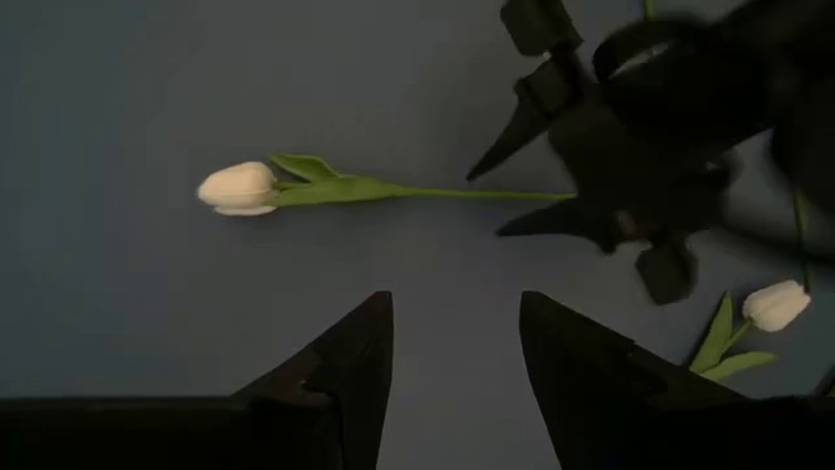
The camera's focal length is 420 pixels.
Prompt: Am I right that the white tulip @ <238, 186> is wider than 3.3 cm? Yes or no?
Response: yes

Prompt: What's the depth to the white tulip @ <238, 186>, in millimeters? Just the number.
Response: 258

